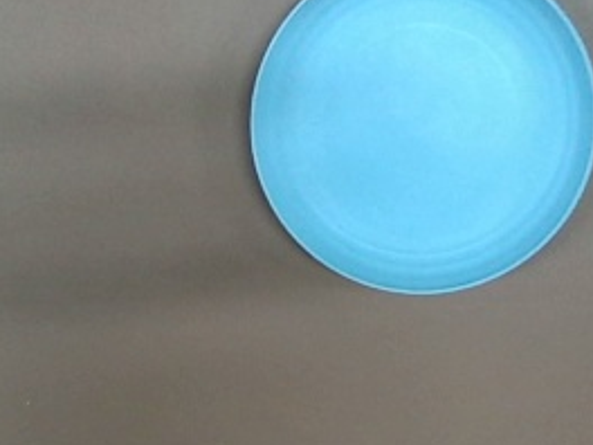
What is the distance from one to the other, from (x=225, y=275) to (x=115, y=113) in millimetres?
120

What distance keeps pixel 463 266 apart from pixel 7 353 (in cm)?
30.3

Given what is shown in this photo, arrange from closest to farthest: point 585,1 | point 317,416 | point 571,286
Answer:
1. point 585,1
2. point 571,286
3. point 317,416

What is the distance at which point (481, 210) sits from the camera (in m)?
0.523

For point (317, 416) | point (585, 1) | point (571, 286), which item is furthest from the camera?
point (317, 416)

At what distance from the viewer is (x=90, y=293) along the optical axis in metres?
0.565

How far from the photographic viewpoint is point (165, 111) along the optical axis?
530 mm

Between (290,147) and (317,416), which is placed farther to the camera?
(317,416)

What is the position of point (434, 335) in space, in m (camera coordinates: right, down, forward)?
(0.089, 0.073, 0.550)

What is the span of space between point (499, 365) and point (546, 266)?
72 millimetres

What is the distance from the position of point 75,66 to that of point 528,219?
0.940 feet

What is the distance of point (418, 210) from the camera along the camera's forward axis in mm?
528

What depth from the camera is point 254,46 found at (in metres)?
0.515

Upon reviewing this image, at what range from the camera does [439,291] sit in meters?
0.527

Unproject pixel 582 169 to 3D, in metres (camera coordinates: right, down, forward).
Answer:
(0.169, -0.031, 0.505)

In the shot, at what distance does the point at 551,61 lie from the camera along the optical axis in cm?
49.8

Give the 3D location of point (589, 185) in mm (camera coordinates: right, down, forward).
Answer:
(177, -22, 517)

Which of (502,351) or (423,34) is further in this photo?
(502,351)

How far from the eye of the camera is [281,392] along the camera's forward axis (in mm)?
569

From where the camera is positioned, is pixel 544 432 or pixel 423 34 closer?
pixel 423 34

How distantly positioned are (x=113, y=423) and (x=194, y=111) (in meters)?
0.218

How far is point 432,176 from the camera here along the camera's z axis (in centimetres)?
52.2

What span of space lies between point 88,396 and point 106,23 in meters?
0.242
